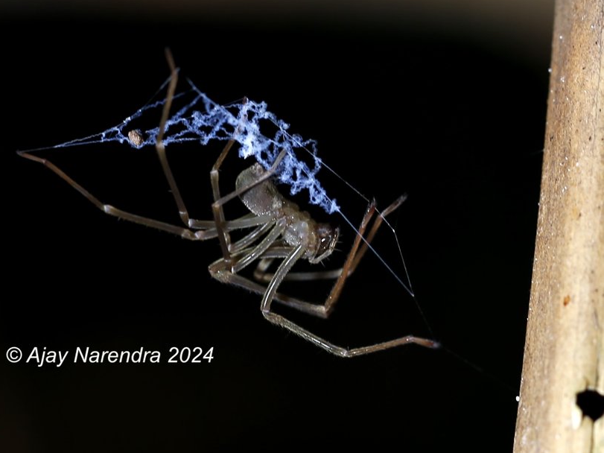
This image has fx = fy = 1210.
What is the distance between the spider at [261, 239] and the point at [134, 413], measured point to point?
1.8 cm or so.
what is distance of the spider at [261, 239] to the camera
Approximately 7.0 cm.
What distance separates the point at [10, 92] from the camera?
It's roughly 8.1 cm from the lens.
Looking at this photo, what's the depth of the point at [134, 413]?
It's roughly 8.1 cm from the lens.
camera to the point at [491, 334] distance pls
About 8.5 cm from the camera.
I'm checking: the point at [188, 355] further than 19 cm from the camera? (yes/no)
No
Any idea how far the point at [491, 334] is from the point at [188, 355]?
roughly 2.2 cm
